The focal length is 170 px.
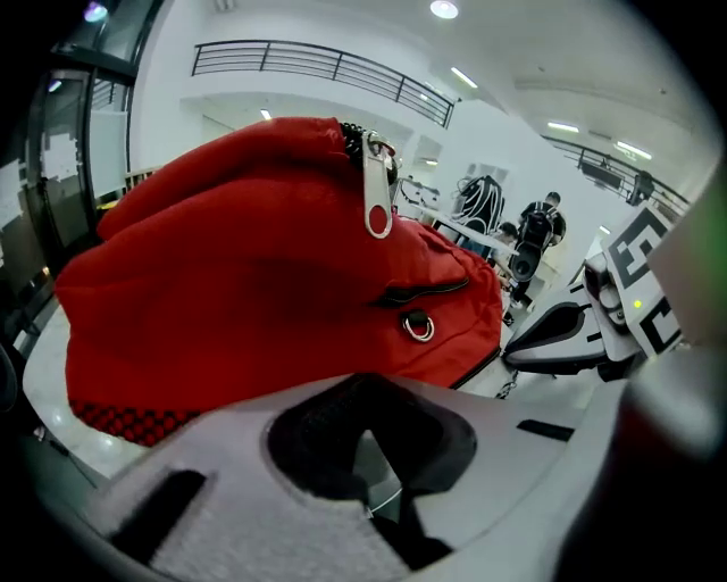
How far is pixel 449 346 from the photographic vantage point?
0.140 m

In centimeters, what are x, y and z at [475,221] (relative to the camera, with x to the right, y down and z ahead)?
(79.9, -49.3, 105.8)

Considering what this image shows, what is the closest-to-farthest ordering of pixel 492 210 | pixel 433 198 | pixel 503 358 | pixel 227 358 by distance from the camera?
1. pixel 227 358
2. pixel 503 358
3. pixel 492 210
4. pixel 433 198

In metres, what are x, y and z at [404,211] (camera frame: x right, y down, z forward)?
(0.887, -1.691, 3.484)

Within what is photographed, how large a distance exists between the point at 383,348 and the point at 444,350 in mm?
60

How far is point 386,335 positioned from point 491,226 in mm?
1399

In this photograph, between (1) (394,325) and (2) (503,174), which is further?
(2) (503,174)

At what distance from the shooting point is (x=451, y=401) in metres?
0.064

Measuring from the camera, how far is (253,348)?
9.0 centimetres

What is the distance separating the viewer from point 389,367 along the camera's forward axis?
0.376 feet

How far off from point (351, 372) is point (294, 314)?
52 millimetres

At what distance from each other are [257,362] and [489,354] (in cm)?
19.7

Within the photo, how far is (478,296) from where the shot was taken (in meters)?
0.197

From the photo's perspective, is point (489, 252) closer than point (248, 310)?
No

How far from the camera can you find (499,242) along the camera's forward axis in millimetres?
1077

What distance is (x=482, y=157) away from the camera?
250.8 cm

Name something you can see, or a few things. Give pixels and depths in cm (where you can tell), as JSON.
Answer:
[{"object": "bag", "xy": [251, 285], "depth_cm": 8.5}, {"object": "metal ring", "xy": [419, 329]}]

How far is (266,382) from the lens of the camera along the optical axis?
0.087 metres
